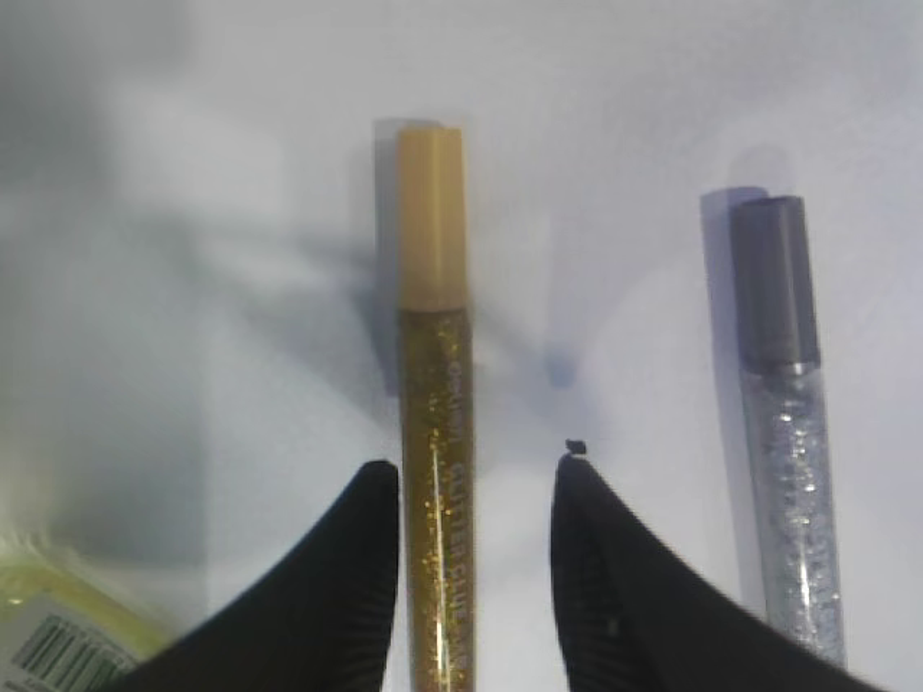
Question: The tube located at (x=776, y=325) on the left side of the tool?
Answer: No

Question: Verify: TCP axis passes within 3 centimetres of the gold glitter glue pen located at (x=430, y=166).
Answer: No

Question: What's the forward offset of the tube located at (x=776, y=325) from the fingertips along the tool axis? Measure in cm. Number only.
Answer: 2.4

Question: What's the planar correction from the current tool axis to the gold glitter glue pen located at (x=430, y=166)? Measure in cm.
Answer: left 0.8; up 5.3

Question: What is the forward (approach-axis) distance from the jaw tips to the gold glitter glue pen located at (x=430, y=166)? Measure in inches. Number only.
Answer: 1.1

